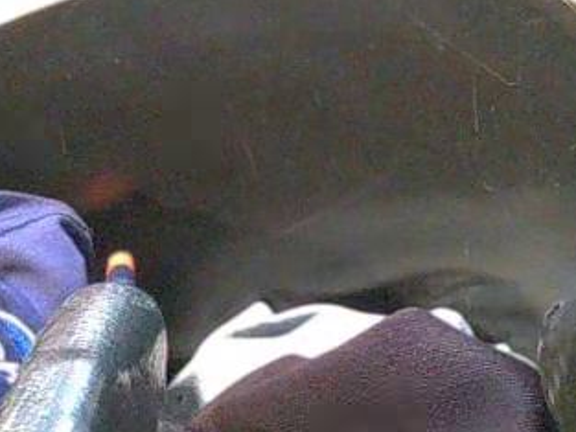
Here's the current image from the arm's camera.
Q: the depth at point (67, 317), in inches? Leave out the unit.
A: 3.4
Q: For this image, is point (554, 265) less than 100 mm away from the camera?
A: No.
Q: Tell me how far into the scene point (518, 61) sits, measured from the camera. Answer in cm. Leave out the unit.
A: 19.4
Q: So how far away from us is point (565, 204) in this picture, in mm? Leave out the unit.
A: 205
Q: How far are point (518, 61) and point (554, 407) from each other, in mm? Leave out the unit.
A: 117
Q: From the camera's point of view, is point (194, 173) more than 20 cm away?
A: Yes.
